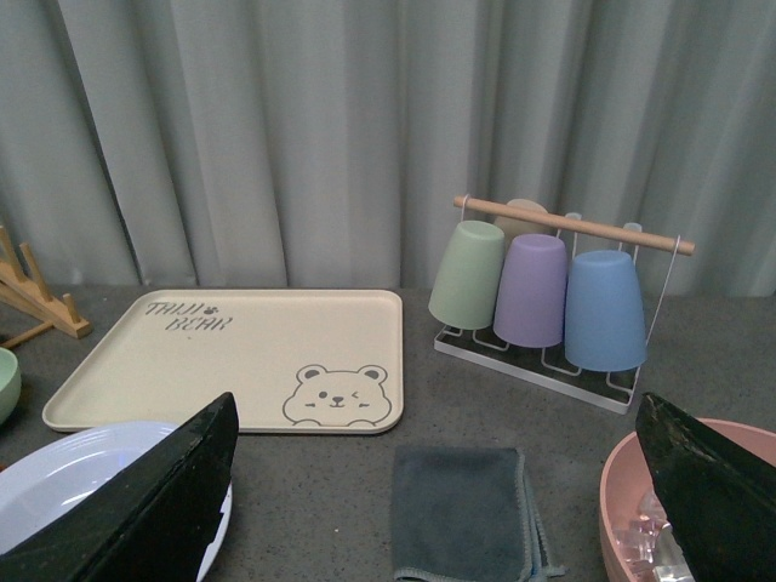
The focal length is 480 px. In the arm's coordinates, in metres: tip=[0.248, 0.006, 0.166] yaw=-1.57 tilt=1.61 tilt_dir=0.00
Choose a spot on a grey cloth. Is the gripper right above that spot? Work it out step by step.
Grey cloth: pixel (466, 511)
Spot straight below the gripper: below the image
Error right in the image ≈ 0.050 m
Error up in the image ≈ 0.194 m
Image right, in the arm's axes = (cos(yaw), sin(yaw)) = (cos(-1.57), sin(-1.57)) = (0.001, -1.000)
Image up, in the arm's axes = (-sin(yaw), cos(yaw)) = (1.000, 0.001)
Move = error right × image right + error up × image up = 0.050 × (0.001, -1.000) + 0.194 × (1.000, 0.001) = (0.194, -0.050) m
Target = tip + move = (0.248, 0.006) + (0.194, -0.050) = (0.442, -0.044) m
Distance to move = √(0.194² + (-0.050)²) = 0.200 m
Lined up (within 0.02 m)? 0.200 ≥ 0.02, so no
